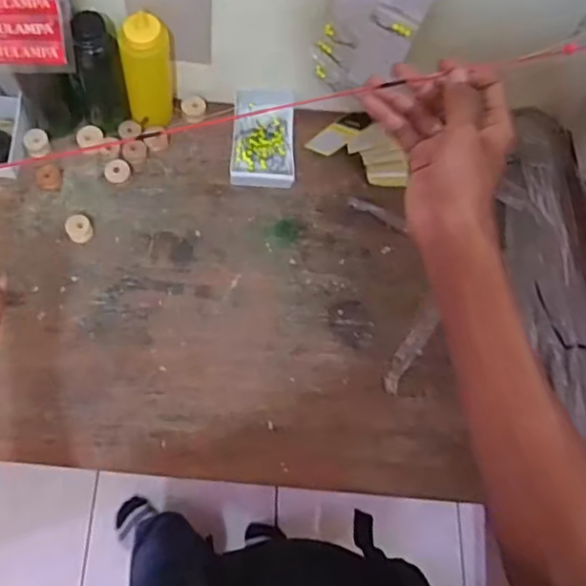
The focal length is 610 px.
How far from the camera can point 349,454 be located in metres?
0.742

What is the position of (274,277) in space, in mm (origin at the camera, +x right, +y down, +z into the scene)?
(-26, -22, 783)

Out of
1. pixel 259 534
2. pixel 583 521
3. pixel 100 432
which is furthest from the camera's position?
pixel 259 534

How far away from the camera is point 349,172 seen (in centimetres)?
81.4

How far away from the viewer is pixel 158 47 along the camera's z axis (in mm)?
678

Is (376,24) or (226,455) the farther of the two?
(226,455)

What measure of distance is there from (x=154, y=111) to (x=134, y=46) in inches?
5.34

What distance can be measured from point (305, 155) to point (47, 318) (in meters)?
0.395

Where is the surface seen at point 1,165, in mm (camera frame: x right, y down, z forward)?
(-370, -160, 720)

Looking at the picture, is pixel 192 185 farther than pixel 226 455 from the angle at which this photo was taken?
Yes

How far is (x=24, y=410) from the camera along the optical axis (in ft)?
2.282

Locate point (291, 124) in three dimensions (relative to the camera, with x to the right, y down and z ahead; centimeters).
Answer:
(-0.3, -23.4, 82.9)

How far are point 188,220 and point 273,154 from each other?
0.502ft

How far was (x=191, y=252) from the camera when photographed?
776mm

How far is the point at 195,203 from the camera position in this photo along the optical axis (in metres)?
0.791

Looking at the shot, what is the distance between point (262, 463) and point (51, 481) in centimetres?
79.7

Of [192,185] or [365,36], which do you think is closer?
[365,36]

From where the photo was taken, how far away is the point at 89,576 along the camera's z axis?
1.317m

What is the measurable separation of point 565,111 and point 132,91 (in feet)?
1.933

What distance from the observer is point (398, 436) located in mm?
753

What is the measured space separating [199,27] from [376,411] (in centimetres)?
50.4

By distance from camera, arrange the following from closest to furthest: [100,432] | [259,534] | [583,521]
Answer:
[583,521] → [100,432] → [259,534]

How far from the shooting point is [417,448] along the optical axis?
74.9 cm
